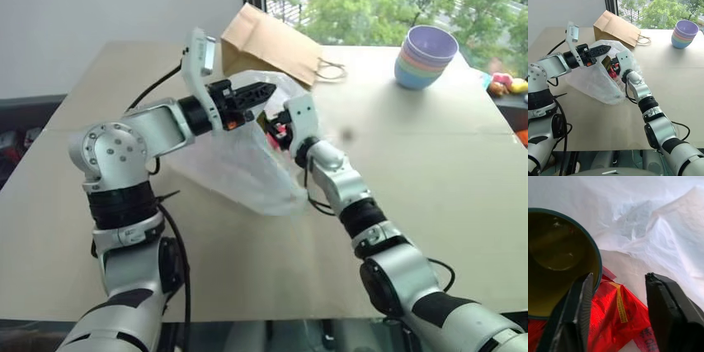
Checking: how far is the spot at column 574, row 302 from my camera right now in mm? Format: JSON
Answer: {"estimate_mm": 66}
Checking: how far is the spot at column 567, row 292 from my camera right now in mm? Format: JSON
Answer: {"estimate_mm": 70}
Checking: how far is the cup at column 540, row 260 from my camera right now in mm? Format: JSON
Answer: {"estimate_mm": 173}
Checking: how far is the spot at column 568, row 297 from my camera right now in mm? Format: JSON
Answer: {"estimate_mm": 68}
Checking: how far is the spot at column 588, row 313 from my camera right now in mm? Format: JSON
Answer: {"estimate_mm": 81}
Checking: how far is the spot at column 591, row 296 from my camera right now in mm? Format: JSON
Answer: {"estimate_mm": 87}
